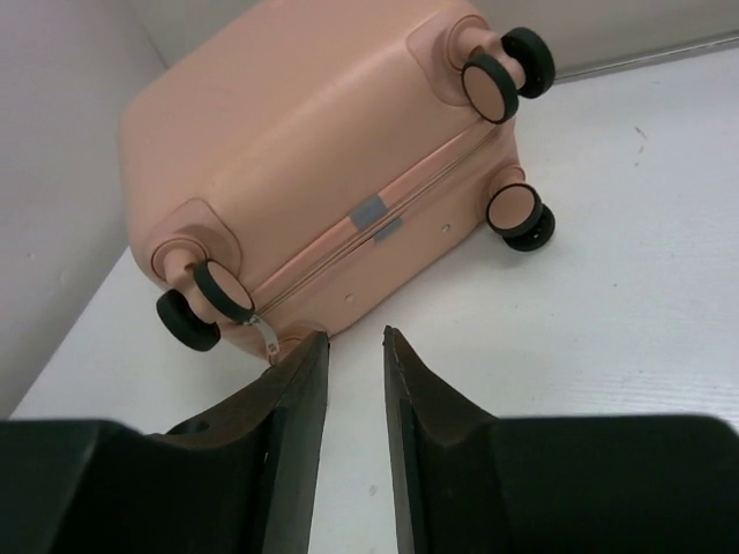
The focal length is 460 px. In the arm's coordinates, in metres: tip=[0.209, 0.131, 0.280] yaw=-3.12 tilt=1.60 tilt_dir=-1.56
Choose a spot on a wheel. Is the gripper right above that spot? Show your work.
Wheel: pixel (524, 45)
Where the gripper would land: (521, 527)
Gap right in the picture ≈ 0.103 m
Gap up in the picture ≈ 0.264 m
Picture right, in the arm's axes = (cos(yaw), sin(yaw)) = (cos(-3.12), sin(-3.12)) = (-1.000, -0.022)
Picture up, in the arm's axes = (-sin(yaw), cos(yaw)) = (0.022, -1.000)
Move = gap right × picture right + gap up × picture up = 0.103 × (-1.000, -0.022) + 0.264 × (0.022, -1.000) = (-0.097, -0.266) m
Target = tip + move = (0.209, 0.131) + (-0.097, -0.266) = (0.112, -0.135) m
Distance to move = √((-0.097)² + (-0.266)²) = 0.283 m
Lined up (within 0.02 m)? 0.283 ≥ 0.02, so no
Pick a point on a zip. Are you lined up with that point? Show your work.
Zip: pixel (440, 178)
Where the gripper would land: (521, 527)
Gap right in the picture ≈ 0.010 m (as if seen from straight overhead; perspective puts the point's pixel left of the landing spot)
Gap up in the picture ≈ 0.257 m
Picture right, in the arm's axes = (cos(yaw), sin(yaw)) = (cos(-3.12), sin(-3.12)) = (-1.000, -0.022)
Picture up, in the arm's axes = (-sin(yaw), cos(yaw)) = (0.022, -1.000)
Move = gap right × picture right + gap up × picture up = 0.010 × (-1.000, -0.022) + 0.257 × (0.022, -1.000) = (-0.004, -0.257) m
Target = tip + move = (0.209, 0.131) + (-0.004, -0.257) = (0.205, -0.126) m
Distance to move = √((-0.004)² + (-0.257)²) = 0.257 m
Lined up (within 0.02 m)? 0.257 ≥ 0.02, so no
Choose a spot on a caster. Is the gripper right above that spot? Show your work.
Caster: pixel (199, 335)
Where the gripper would land: (521, 527)
Gap right in the picture ≈ -0.176 m
Gap up in the picture ≈ 0.109 m
Picture right, in the arm's axes = (cos(yaw), sin(yaw)) = (cos(-3.12), sin(-3.12)) = (-1.000, -0.022)
Picture up, in the arm's axes = (-sin(yaw), cos(yaw)) = (0.022, -1.000)
Move = gap right × picture right + gap up × picture up = -0.176 × (-1.000, -0.022) + 0.109 × (0.022, -1.000) = (0.178, -0.105) m
Target = tip + move = (0.209, 0.131) + (0.178, -0.105) = (0.387, 0.026) m
Distance to move = √(0.178² + (-0.105)²) = 0.207 m
Lined up (within 0.02 m)? 0.207 ≥ 0.02, so no
